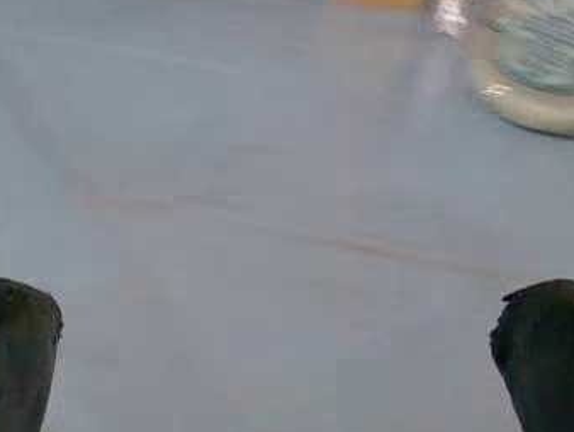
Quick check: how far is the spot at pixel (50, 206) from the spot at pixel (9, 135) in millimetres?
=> 55 millimeters.
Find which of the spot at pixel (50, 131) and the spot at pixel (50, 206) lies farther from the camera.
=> The spot at pixel (50, 131).
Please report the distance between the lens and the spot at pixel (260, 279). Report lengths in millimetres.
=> 201 millimeters.
